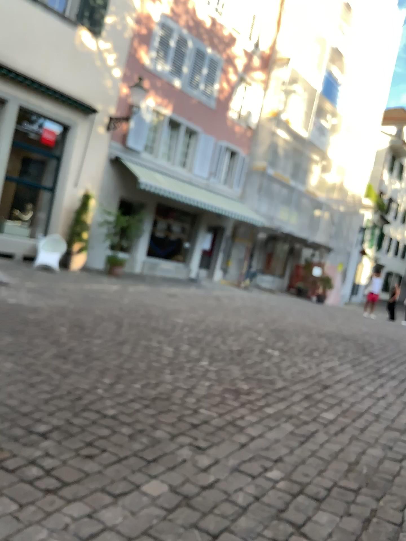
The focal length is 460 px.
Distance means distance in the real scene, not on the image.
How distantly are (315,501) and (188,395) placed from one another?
161 centimetres

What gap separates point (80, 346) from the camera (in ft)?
15.9

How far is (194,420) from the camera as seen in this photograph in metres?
3.26

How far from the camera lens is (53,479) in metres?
2.22

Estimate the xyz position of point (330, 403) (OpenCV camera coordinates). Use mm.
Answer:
(1151, 1255, 4148)

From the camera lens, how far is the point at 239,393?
407 cm

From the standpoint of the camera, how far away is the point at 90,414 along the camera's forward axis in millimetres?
3072

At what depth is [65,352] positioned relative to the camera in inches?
178

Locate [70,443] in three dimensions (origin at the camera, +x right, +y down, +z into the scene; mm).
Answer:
(-751, 1017, 2607)

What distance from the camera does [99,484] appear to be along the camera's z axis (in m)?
2.24

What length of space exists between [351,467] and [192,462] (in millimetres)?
1021

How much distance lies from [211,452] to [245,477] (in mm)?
317

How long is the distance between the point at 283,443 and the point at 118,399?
124 cm

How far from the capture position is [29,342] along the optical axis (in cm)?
472

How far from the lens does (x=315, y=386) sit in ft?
15.4

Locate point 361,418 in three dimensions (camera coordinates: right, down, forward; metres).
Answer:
(1.33, 1.29, 3.84)
